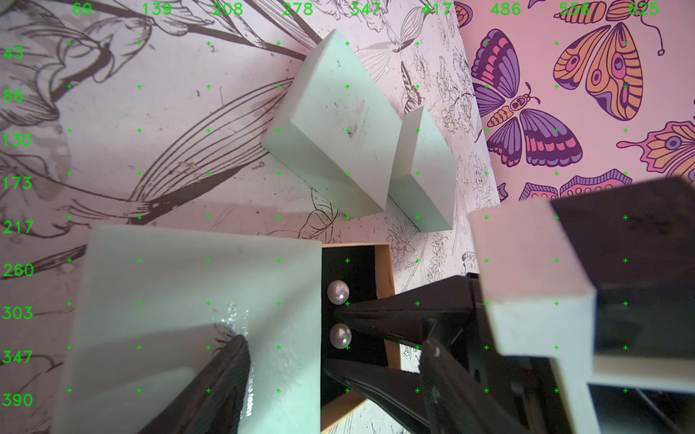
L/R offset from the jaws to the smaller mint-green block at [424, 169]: Right by 3.4 inches.
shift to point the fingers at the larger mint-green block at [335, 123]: Left by 0.0 inches and up by 2.6 inches.
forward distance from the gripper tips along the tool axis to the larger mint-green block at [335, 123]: 3.9 inches.
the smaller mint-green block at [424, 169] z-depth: 9.2 inches.
